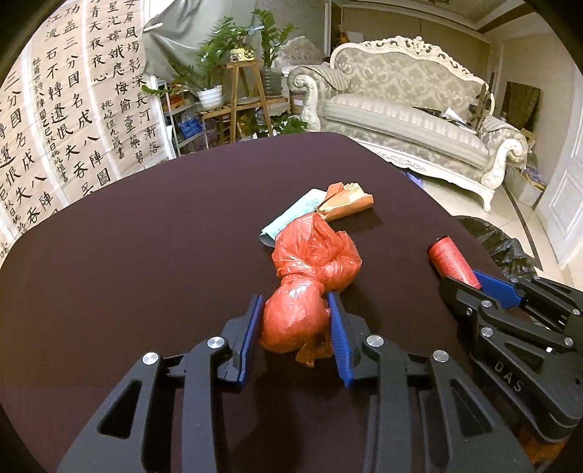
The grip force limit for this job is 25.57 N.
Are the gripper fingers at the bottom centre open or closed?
Open, with a gap between them
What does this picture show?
Black gripper fingers are around a crumpled orange item on a dark table, with an ornate white sofa and some plants in the background.
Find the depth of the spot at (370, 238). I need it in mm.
It's roughly 178mm from the lens.
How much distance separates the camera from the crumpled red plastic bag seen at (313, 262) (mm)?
Roughly 119mm.
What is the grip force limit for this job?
The grip force limit is 25.57 N.
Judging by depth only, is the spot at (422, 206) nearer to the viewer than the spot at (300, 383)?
No
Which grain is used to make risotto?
Rice
